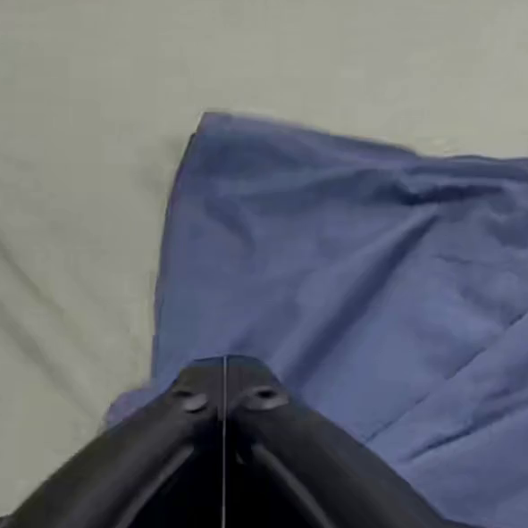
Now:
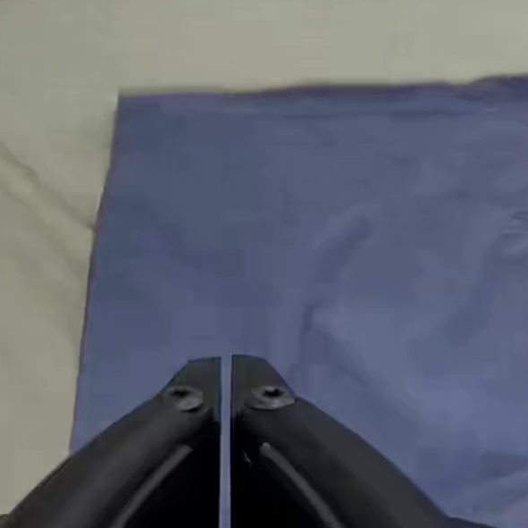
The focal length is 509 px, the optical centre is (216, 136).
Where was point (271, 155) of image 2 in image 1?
[238, 213]
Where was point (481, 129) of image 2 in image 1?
[470, 199]
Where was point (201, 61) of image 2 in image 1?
[177, 91]
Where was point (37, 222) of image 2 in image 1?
out of view
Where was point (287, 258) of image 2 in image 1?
[242, 339]
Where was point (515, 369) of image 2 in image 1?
[473, 483]
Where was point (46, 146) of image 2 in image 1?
out of view
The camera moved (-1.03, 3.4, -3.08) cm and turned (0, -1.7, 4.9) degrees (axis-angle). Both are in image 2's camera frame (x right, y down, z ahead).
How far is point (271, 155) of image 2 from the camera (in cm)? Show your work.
In image 1: (238, 213)
Lens distortion: small
Corrected for the turn = (238, 213) rotated by (0, 1.7, -4.9) degrees = (260, 210)
Disparity in y = 210 - 155 = 55 px
Pixels from centre = 210 - 136 = 74 px
Depth = (focal length * move down - pixels from centre * move ahead) / disparity = (509 * 3.4 - 74 * (-3.08)) / 55 = (1730.6 - (-227.92)) / 55 = 1958.52 / 55 = 35.6 cm
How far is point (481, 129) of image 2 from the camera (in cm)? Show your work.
In image 1: (470, 199)
Lens distortion: too large to triangulate
Depth ~ 35.3 cm
